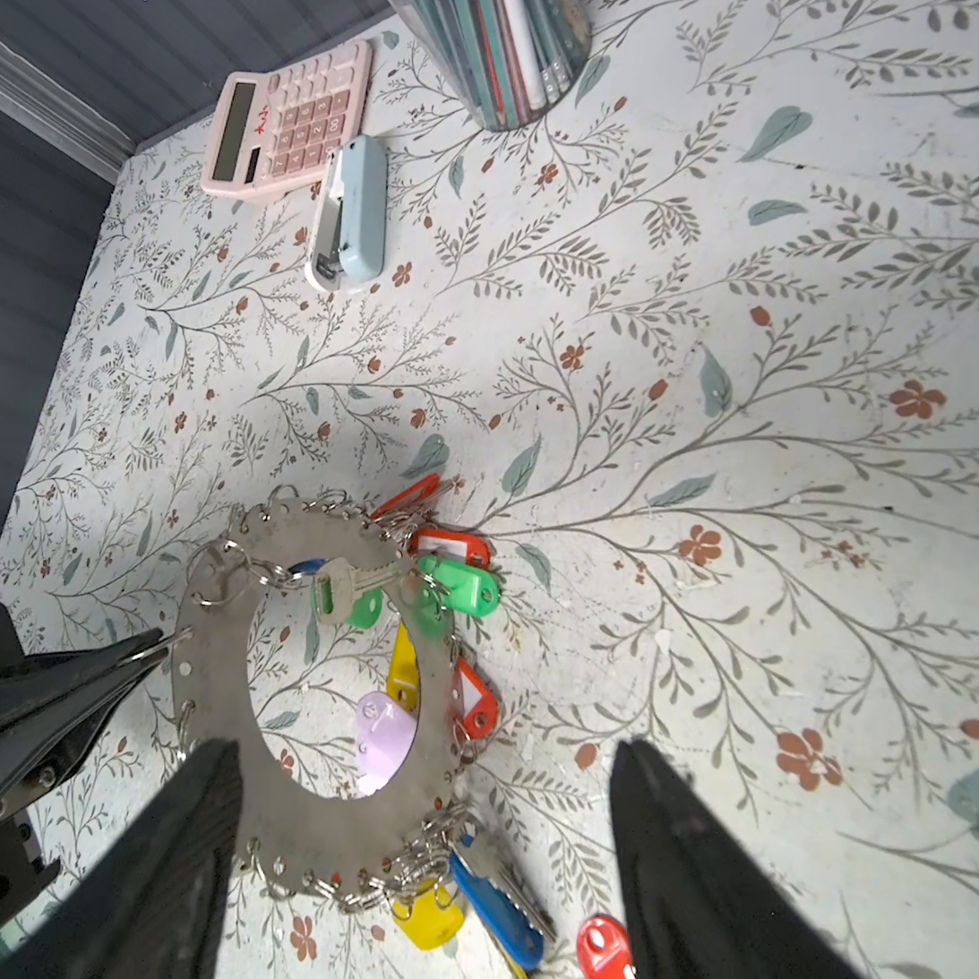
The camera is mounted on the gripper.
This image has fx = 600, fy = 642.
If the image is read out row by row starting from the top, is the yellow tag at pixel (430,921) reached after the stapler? Yes
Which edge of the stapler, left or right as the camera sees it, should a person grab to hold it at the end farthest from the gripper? Left
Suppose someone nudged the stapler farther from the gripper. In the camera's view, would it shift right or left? Left
